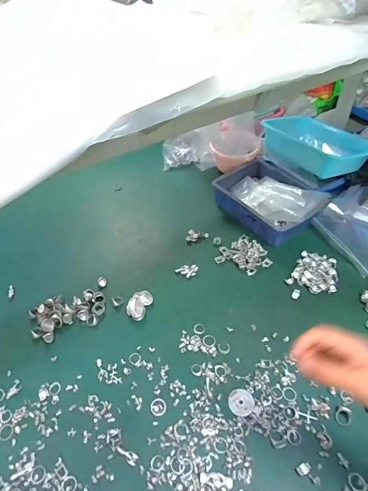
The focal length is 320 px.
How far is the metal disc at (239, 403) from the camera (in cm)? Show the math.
Endpoints: (241, 388), (241, 417)
Actual size ≈ 5.0 cm
Size in the image = 417 − 388 = 29 px
Distance = focal length × actual size / size in the image = 320 × 5.0 / 29 = 55.2 cm
